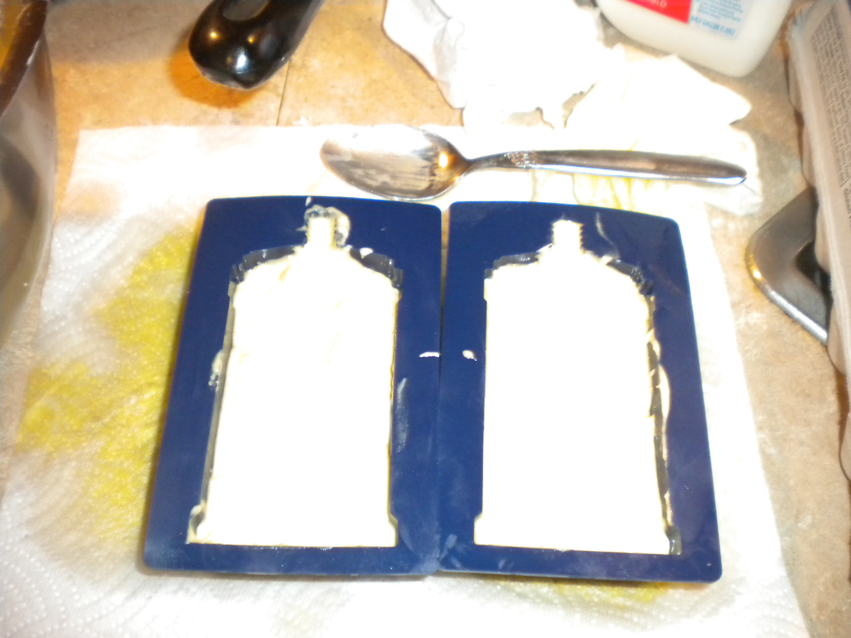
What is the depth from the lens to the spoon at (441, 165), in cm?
37.6
